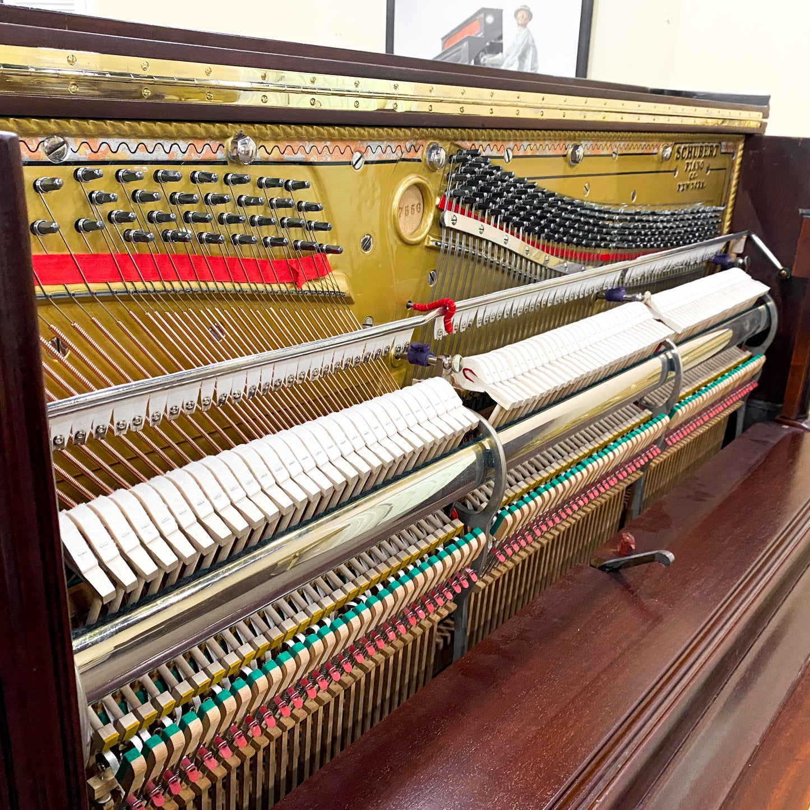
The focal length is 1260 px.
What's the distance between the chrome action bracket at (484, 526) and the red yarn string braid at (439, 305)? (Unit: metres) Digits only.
0.24
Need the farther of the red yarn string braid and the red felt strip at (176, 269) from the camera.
red yarn string braid
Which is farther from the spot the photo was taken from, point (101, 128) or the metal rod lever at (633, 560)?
metal rod lever at (633, 560)
